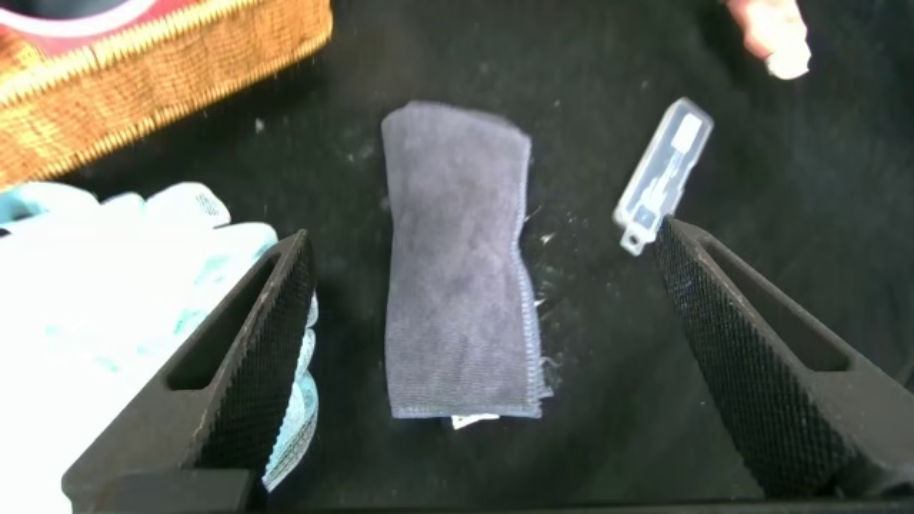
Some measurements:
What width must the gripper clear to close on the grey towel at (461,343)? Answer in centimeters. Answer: 7.6 cm
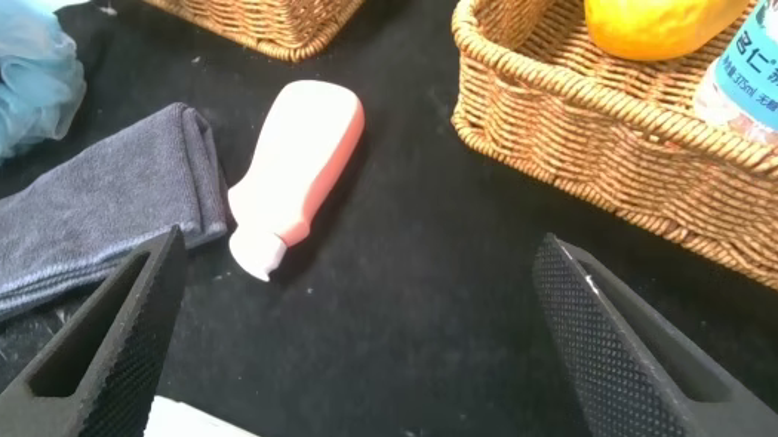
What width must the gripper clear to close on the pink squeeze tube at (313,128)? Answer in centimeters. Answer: 4.6 cm
